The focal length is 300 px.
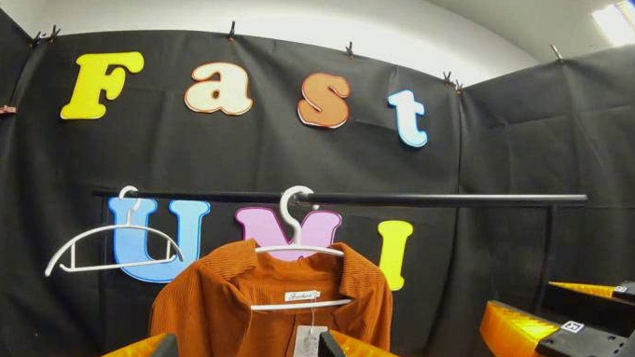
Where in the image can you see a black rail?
[446, 200]

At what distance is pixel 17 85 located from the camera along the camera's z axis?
0.656 meters

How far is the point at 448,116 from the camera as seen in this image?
124.8 cm

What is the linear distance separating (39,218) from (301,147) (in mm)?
956

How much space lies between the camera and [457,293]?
3.482ft

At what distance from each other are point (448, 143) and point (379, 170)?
38.3cm

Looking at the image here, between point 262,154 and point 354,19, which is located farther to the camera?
point 354,19

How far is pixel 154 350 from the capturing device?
0.103m

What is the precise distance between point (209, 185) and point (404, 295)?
0.851 m

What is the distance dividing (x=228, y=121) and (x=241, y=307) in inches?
30.76

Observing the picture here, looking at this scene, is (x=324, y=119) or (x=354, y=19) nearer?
(x=324, y=119)

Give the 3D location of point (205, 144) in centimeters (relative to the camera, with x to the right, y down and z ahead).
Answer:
(-36.0, -12.9, 91.8)

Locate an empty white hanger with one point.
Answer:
(114, 248)

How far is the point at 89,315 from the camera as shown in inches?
25.56

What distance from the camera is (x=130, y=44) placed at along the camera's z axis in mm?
882

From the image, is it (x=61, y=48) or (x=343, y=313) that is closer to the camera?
(x=343, y=313)

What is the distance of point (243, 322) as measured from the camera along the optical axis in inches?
12.85

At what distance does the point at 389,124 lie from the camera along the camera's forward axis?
1.146 metres

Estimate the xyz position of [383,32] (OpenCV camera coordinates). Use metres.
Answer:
(0.470, -1.040, 1.655)
